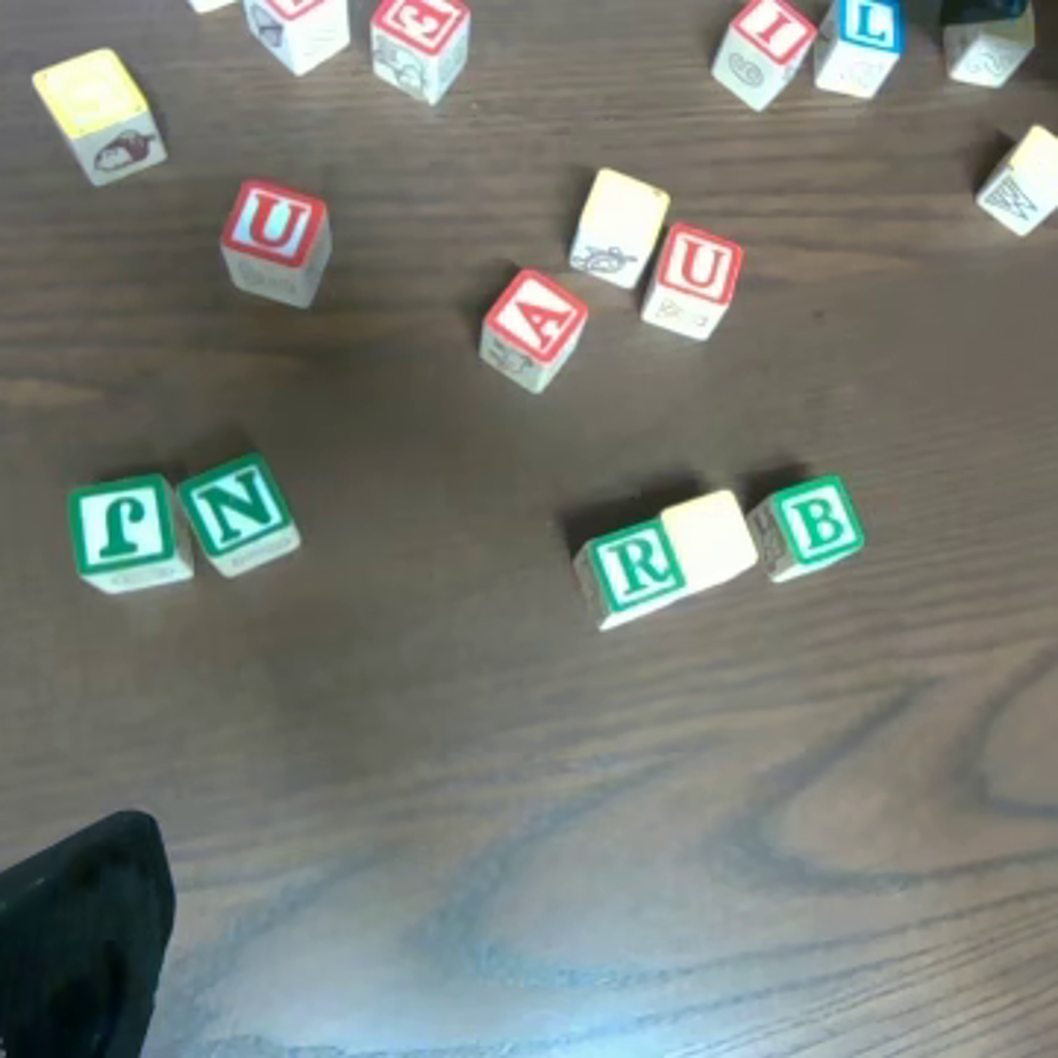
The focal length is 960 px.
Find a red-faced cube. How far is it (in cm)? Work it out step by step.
Position in the image: (274, 245)
Edges: (224, 227), (328, 259)
Size in the image = sqrt((328 - 224)^2 + (259 - 227)^2) = 109 px
Actual size: about 3.7 cm
Distance from the camera = focal length * actual size / size in the image = 960 * 3.7 / 109 = 32.6 cm
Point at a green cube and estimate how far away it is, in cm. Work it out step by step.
Position in the image: (236, 504)
Edges: (198, 534), (284, 497)
Size in the image = sqrt((284 - 198)^2 + (534 - 497)^2) = 94 px
Actual size: about 3.0 cm
Distance from the camera = focal length * actual size / size in the image = 960 * 3.0 / 94 = 30.6 cm
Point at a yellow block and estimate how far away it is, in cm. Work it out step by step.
Position in the image: (83, 86)
Edges: (50, 108), (129, 77)
Size in the image = sqrt((129 - 50)^2 + (108 - 77)^2) = 85 px
Actual size: about 3.0 cm
Distance from the camera = focal length * actual size / size in the image = 960 * 3.0 / 85 = 33.9 cm
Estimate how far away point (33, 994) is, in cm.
7.7
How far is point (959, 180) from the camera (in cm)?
45.4
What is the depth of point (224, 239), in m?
0.338
